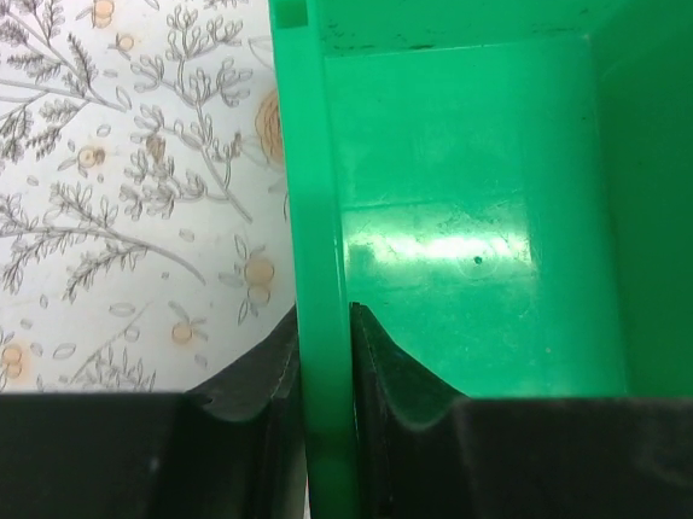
pixel (582, 433) observed depth - 0.032 metres
farther of pixel (687, 445) and pixel (269, 293) - Pixel (269, 293)
distance camera to pixel (526, 60) - 0.164 metres
depth to pixel (502, 182) - 0.164 metres
depth to pixel (47, 82) - 0.212 metres
